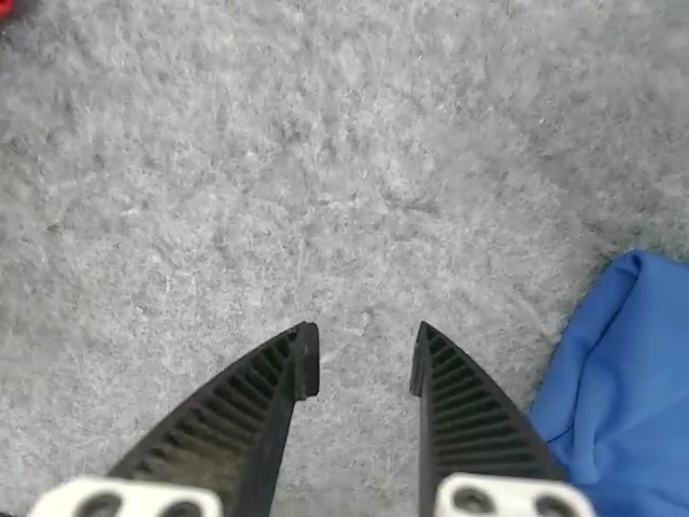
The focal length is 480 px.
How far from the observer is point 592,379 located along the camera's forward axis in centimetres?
23.5

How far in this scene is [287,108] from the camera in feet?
0.665

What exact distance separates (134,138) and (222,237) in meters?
0.055

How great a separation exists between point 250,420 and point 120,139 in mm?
159

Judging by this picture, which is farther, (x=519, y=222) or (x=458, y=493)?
(x=519, y=222)

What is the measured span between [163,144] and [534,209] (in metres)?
0.165

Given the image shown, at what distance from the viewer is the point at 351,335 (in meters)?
0.238

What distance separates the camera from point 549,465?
0.084 metres

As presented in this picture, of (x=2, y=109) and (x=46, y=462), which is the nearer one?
(x=2, y=109)

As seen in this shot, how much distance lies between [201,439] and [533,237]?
0.593 ft

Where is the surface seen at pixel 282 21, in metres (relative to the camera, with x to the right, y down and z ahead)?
(-0.029, -0.094, 0.192)

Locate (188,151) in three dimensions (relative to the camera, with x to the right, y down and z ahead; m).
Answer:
(-0.071, -0.046, 0.207)

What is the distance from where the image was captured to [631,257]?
210 mm

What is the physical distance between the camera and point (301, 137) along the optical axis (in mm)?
207

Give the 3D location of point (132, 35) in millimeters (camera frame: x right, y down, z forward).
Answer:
(-88, -88, 192)

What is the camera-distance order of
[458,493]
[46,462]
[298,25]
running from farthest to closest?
[46,462]
[298,25]
[458,493]

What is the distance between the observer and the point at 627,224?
223 millimetres

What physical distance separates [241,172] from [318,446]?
0.489 ft

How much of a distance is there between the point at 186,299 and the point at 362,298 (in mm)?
83

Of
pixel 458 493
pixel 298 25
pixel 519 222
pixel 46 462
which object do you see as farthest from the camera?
pixel 46 462

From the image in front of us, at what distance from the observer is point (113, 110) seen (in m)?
0.201

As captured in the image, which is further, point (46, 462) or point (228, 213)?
point (46, 462)

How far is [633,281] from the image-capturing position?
21.0cm
